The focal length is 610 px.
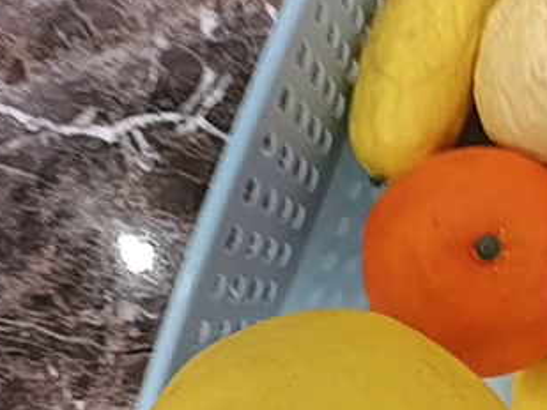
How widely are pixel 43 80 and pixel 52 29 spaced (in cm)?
2.9

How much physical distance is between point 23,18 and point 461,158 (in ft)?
0.838

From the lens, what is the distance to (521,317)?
0.155 metres

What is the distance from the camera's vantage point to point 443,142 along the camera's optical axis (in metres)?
0.202

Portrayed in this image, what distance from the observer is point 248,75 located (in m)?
0.265

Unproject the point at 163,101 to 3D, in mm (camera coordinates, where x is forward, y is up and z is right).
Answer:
(275, 48, -51)

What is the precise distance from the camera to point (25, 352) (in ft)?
0.912

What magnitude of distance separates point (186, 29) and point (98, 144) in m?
0.069

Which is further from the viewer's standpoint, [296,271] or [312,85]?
[296,271]

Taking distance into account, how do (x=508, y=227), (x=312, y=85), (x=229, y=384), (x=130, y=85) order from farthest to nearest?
(x=130, y=85) > (x=312, y=85) > (x=508, y=227) > (x=229, y=384)

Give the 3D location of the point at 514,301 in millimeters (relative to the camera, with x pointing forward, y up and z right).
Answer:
(155, -26, 65)

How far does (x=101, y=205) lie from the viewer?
27.6 centimetres

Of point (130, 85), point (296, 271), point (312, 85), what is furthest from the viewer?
point (130, 85)

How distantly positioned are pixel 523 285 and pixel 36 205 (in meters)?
0.230

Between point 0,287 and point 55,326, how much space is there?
0.041 meters

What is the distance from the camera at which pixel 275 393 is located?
0.281ft

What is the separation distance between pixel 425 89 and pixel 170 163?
0.123m

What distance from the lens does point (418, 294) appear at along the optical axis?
16.5 centimetres

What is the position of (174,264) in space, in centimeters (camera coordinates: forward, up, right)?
(26.1, -2.6, -4.3)

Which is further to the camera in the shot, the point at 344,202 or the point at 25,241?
the point at 25,241

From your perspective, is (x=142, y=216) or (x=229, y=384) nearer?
(x=229, y=384)

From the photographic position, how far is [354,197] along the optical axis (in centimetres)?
23.8

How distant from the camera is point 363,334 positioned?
99 millimetres
